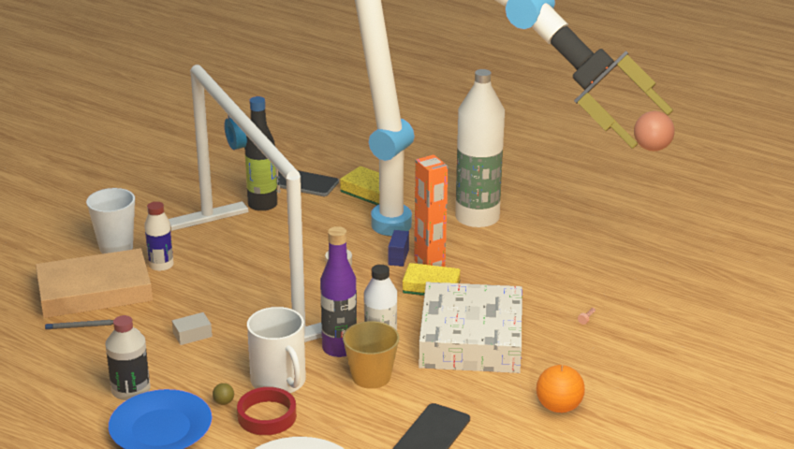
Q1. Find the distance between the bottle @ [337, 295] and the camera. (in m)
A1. 2.29 metres.

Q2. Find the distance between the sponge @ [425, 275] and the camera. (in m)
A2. 2.52 metres.

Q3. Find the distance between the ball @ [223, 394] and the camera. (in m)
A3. 2.22 metres.

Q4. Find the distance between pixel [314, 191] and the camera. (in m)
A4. 2.83 metres.

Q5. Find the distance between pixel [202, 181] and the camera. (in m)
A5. 2.69 metres.

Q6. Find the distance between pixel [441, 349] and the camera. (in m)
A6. 2.31 metres.

